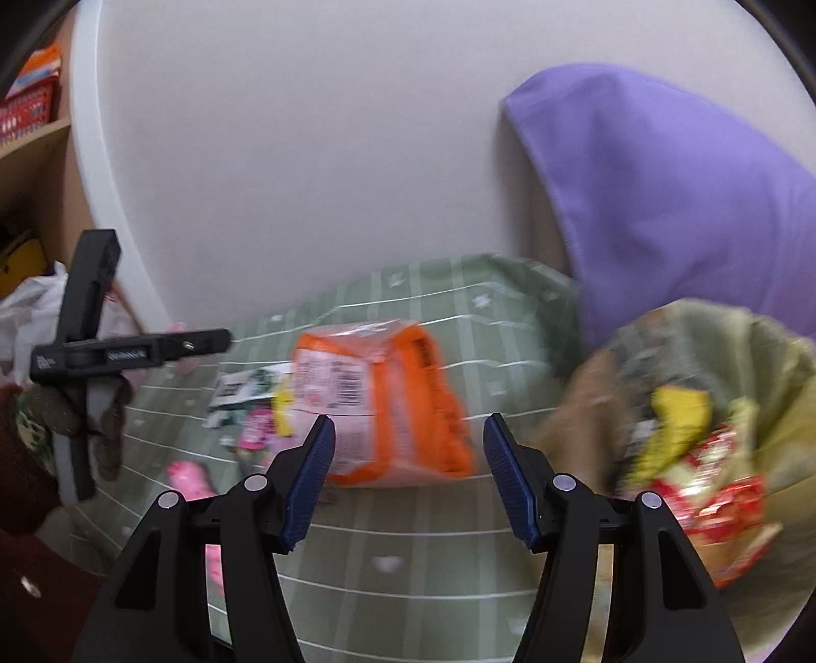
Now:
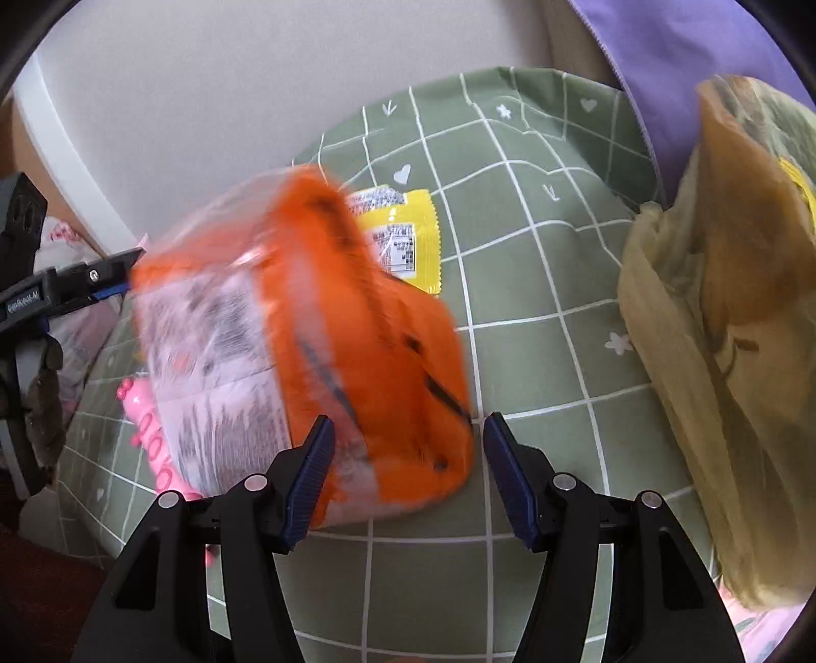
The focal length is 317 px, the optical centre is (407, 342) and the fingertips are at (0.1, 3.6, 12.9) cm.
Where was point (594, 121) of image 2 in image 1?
[550, 309]
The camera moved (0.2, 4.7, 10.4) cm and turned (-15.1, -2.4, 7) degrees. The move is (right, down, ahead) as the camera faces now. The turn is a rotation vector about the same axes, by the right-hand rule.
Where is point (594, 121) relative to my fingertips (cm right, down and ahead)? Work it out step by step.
Same point in image 1: (550, 309)
Lens distortion: too large to triangulate
Depth by eye ≈ 17.3 cm
Right of the camera ≈ 15.0 cm
Down from the camera ≈ -17.8 cm
Offset = (right, down, depth) - fingertips = (15.0, -17.8, 17.3) - (0.1, 3.6, 12.9) = (14.9, -21.4, 4.4) cm
Between the fingers? no
